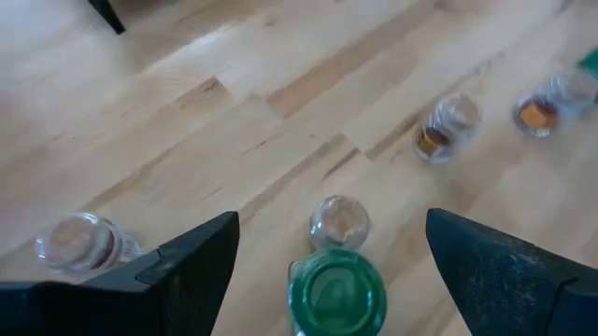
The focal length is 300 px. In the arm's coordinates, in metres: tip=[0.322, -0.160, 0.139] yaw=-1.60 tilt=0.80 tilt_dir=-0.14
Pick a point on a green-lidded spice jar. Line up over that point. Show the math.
Green-lidded spice jar: pixel (335, 289)
Going straight down, the gripper lands at: (312, 247)
Error right in the image ≈ 0.011 m
Error up in the image ≈ -0.020 m
Image right, in the arm's axes = (cos(yaw), sin(yaw)) = (cos(-1.60), sin(-1.60)) = (-0.029, -1.000)
Image up, in the arm's axes = (-sin(yaw), cos(yaw)) = (1.000, -0.029)
Move = error right · image right + error up · image up = 0.011 · (-0.029, -1.000) + (-0.020) · (1.000, -0.029) = (-0.020, -0.010) m
Target = tip + move = (0.322, -0.160) + (-0.020, -0.010) = (0.302, -0.170) m
Length of the move = √((-0.020)² + (-0.010)²) = 0.022 m
Lined up before moving (within 0.02 m)? 0.022 ≥ 0.02, so no
